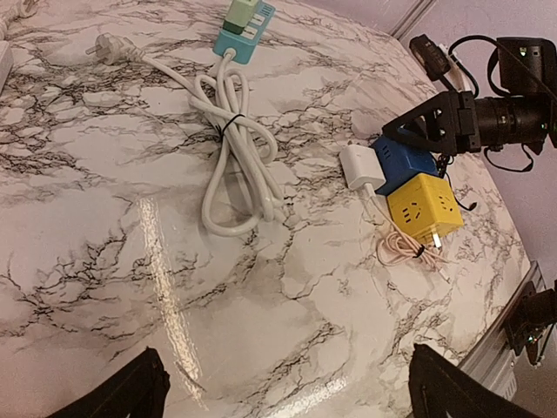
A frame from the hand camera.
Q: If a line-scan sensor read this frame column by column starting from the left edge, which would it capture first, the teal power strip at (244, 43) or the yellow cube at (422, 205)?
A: the teal power strip
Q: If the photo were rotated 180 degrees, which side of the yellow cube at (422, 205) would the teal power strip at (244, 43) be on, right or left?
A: right
